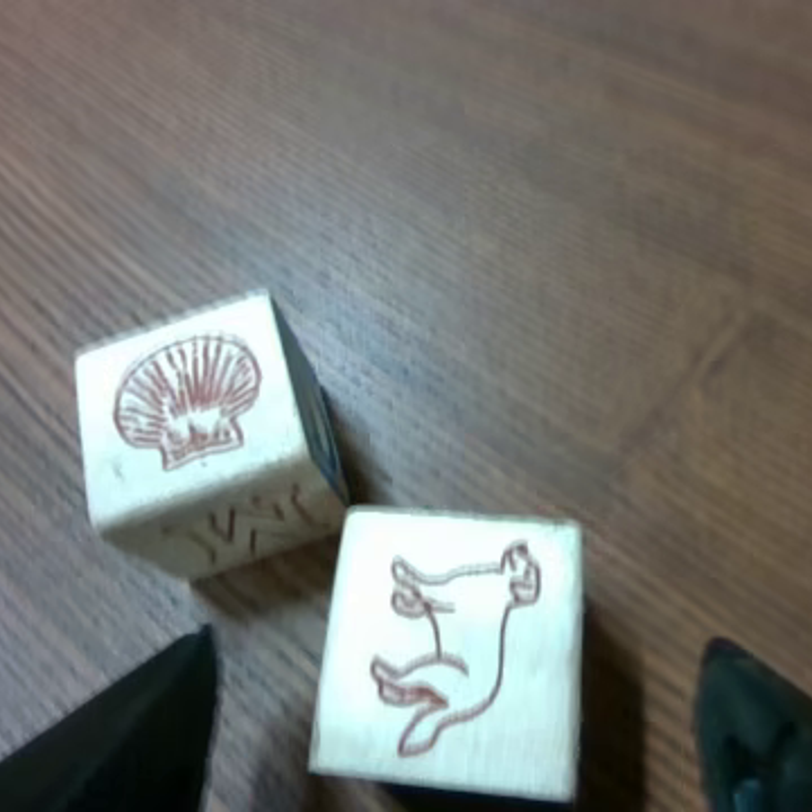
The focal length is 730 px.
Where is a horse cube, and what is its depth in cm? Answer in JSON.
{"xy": [447, 711], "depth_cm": 8.1}
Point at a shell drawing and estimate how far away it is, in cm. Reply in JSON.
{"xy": [190, 384], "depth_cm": 10.3}
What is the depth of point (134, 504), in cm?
9.6
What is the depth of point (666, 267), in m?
0.140
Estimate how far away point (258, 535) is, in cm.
11.2
